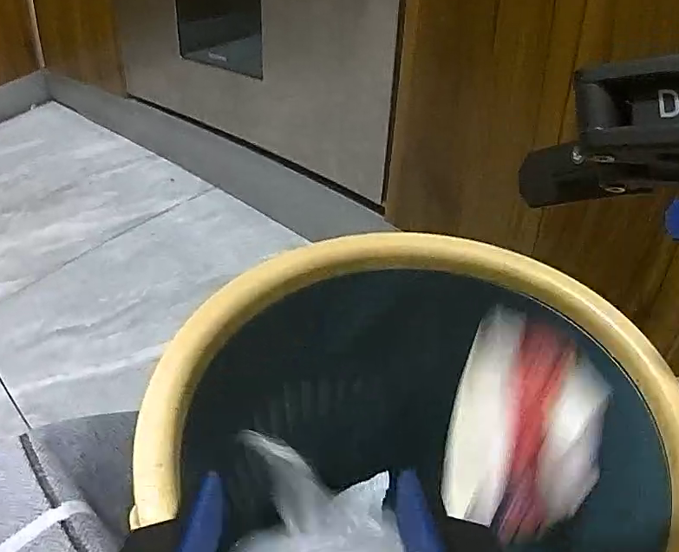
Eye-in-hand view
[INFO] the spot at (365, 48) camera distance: 52.1cm
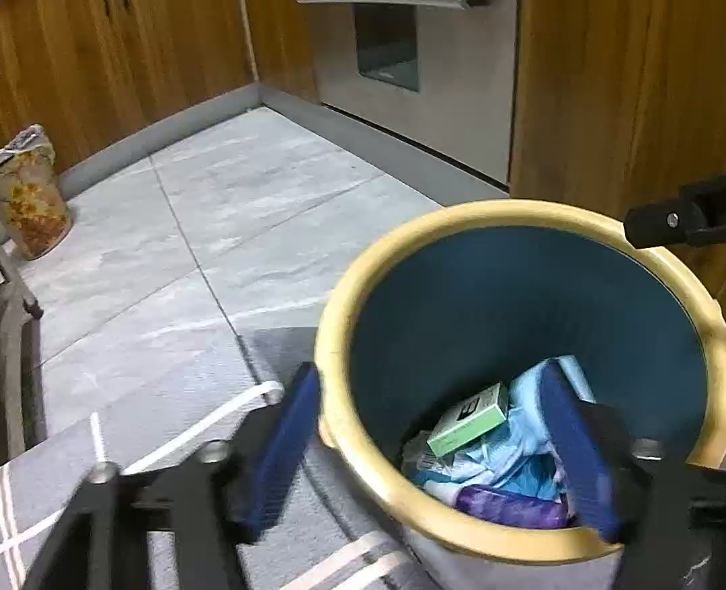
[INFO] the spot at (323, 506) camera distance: 19.8cm
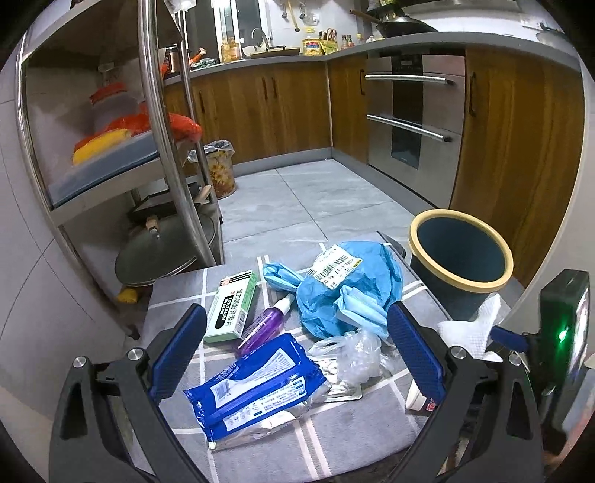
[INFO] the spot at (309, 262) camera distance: 44.3cm
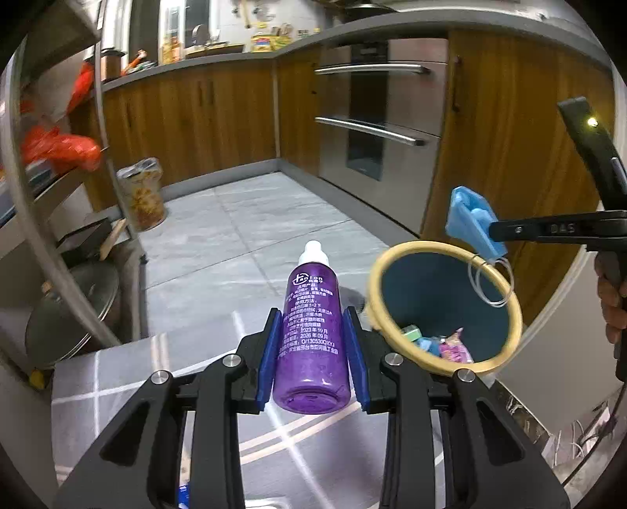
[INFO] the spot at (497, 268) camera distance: 47.4cm
